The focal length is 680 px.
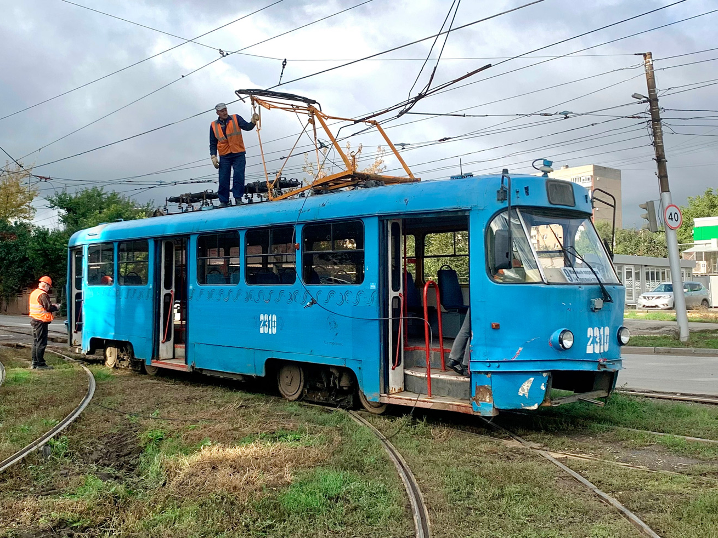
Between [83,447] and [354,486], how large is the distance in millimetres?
3060

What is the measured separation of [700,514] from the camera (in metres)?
4.62

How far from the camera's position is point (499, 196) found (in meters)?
7.04

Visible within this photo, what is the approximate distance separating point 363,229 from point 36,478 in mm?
4226

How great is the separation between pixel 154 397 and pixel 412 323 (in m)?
3.85

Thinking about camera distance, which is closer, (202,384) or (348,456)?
(348,456)

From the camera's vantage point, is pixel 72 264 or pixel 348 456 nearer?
pixel 348 456

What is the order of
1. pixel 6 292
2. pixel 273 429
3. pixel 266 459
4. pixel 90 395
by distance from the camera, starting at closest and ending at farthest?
pixel 266 459 → pixel 273 429 → pixel 90 395 → pixel 6 292

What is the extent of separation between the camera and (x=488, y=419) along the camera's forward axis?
798cm

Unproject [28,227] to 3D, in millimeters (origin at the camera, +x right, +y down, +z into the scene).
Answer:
(-24038, -3015, 49196)

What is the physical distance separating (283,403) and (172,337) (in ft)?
11.3

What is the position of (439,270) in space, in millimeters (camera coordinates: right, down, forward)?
(1016, 24, 8573)

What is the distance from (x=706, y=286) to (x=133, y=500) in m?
43.8

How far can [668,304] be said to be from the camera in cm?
3268

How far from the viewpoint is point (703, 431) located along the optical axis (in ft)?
23.5

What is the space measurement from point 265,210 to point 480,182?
3378mm

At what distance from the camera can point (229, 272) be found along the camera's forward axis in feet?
32.5

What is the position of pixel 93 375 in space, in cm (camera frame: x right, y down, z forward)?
(-458, 184, 1167)

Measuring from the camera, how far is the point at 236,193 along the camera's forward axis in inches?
446

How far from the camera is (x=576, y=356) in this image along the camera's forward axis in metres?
6.92

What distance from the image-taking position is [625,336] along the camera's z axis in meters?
7.37

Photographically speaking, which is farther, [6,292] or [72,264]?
[6,292]

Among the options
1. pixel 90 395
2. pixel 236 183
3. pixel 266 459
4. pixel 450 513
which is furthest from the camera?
pixel 236 183
